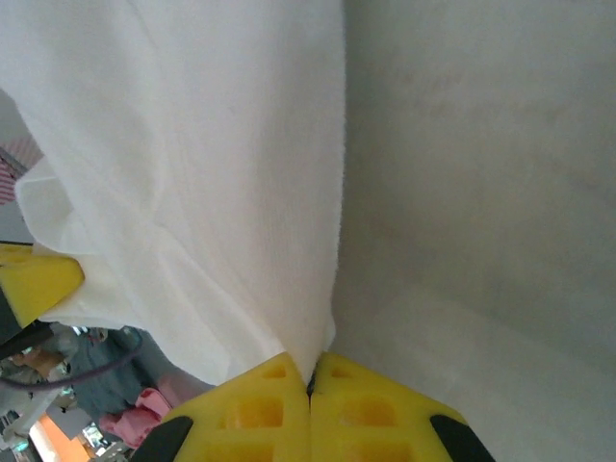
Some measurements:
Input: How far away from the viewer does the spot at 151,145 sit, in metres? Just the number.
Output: 0.132
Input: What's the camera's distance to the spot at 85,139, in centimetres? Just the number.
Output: 14.4
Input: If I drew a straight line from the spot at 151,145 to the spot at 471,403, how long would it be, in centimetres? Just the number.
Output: 13.2
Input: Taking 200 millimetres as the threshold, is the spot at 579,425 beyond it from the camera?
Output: No
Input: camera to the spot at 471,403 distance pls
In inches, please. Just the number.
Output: 4.3
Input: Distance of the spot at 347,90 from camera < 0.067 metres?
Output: No
